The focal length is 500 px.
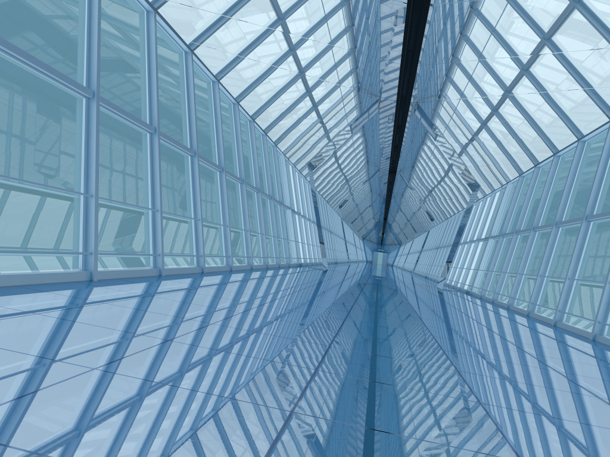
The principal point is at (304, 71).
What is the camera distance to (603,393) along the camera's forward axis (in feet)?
12.9

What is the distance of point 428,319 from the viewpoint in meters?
7.44

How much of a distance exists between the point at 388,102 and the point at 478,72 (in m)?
2.14

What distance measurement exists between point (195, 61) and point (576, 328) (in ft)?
30.8

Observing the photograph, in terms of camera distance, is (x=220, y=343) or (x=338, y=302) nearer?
(x=220, y=343)

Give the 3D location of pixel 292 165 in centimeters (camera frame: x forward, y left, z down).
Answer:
(2271, 55, 425)

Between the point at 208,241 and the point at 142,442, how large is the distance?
2598 cm

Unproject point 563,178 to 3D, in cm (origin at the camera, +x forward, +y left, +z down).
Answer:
(2968, -1520, 632)

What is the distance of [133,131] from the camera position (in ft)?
116

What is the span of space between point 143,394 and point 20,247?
1604 inches

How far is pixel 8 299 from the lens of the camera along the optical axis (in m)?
3.97

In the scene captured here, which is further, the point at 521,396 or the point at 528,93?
the point at 528,93

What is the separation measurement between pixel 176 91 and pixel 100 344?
112 ft

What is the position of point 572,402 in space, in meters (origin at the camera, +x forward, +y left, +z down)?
(3.45, -1.83, 2.27)

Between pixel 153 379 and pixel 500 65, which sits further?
pixel 500 65

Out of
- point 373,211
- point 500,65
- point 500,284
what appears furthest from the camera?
point 373,211

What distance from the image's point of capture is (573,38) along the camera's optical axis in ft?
22.8

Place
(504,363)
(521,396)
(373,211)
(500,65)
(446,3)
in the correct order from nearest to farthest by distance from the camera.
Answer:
(521,396)
(504,363)
(446,3)
(500,65)
(373,211)

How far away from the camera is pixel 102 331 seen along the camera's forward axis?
3.37 meters

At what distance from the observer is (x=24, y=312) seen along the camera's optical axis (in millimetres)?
3564

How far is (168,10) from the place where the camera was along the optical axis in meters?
9.17

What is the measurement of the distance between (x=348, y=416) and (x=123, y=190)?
1305 inches

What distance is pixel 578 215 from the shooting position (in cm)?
2697
